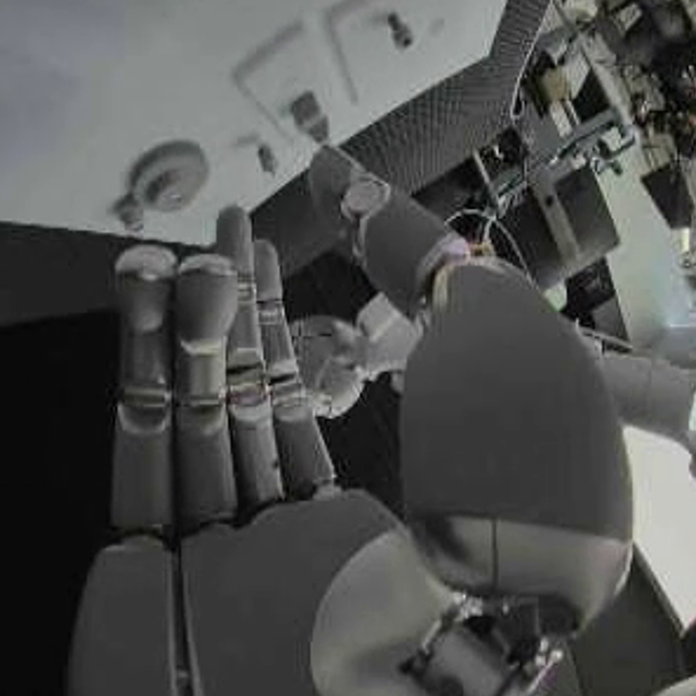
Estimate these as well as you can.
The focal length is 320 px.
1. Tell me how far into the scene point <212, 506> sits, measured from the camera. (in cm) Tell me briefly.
Approximately 8.3 centimeters.
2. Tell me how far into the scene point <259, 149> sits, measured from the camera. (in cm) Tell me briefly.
Approximately 22.2 centimeters.
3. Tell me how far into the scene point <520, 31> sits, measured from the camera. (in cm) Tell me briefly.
Approximately 24.6 centimeters.
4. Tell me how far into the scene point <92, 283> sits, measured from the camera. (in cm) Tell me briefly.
Approximately 26.5 centimeters.
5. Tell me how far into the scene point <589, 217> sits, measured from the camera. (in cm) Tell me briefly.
Approximately 98.1 centimeters.
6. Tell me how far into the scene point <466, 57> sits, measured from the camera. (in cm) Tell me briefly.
Approximately 25.6 centimeters.
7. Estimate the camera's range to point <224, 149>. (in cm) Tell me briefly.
21.8 centimeters, roughly.
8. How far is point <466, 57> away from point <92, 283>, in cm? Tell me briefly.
Roughly 43.9 centimeters in a straight line.
